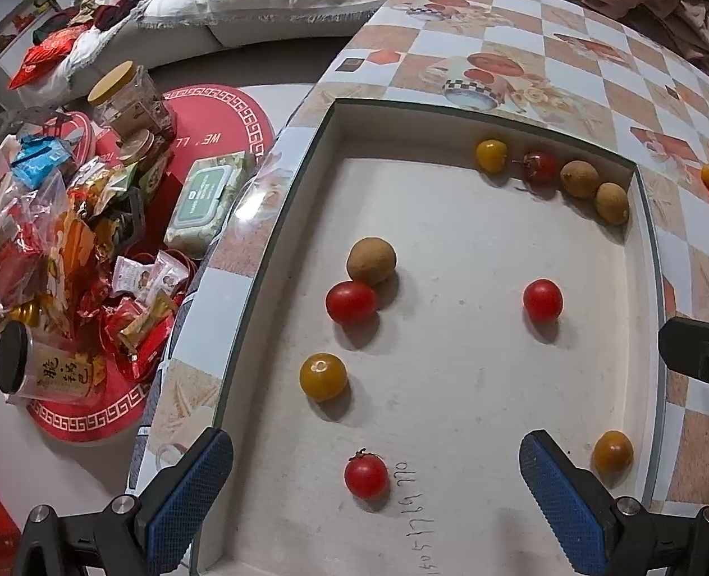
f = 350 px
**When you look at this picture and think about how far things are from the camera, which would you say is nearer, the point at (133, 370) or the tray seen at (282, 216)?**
The tray seen at (282, 216).

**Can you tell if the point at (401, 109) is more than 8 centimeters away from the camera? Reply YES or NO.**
YES.

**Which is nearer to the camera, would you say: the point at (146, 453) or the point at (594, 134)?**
the point at (146, 453)

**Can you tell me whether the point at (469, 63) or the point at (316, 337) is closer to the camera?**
The point at (316, 337) is nearer.

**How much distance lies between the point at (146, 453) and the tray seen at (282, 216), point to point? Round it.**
It's about 17 centimeters.

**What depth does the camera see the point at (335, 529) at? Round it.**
Looks like 14 centimeters.

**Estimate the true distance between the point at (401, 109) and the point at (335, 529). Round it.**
Estimated: 24 centimeters.

